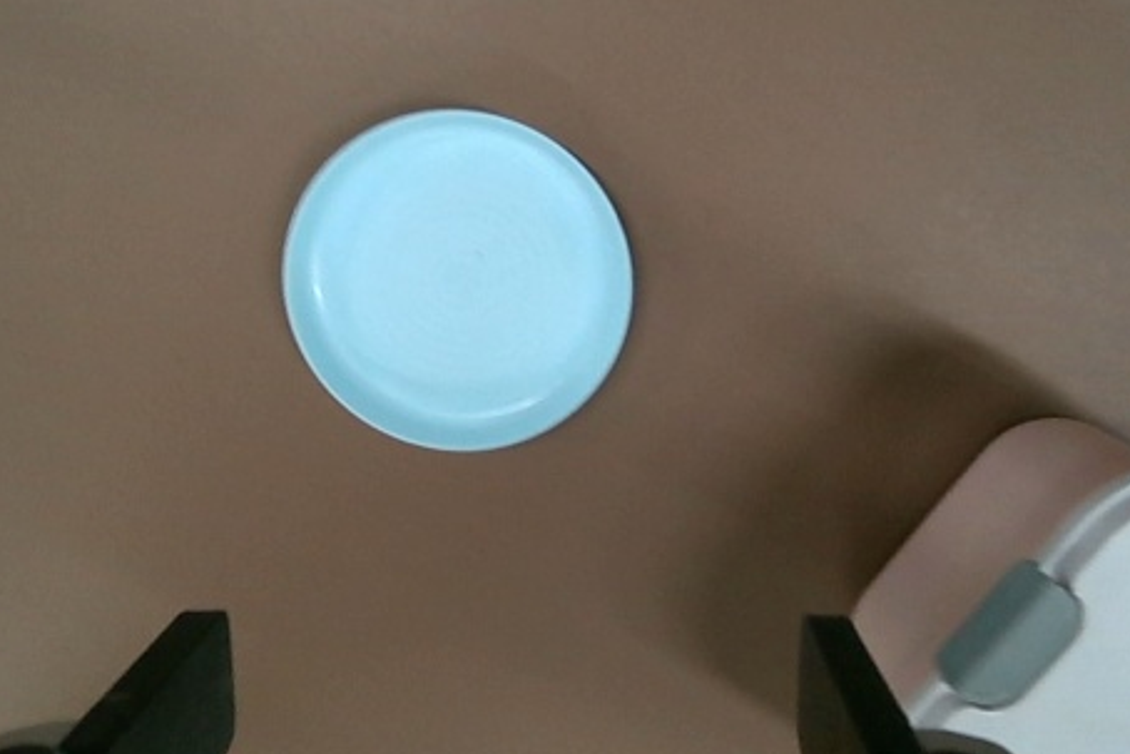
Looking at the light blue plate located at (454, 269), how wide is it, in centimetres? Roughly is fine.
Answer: 19 cm
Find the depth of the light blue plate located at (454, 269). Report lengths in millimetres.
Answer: 531 mm
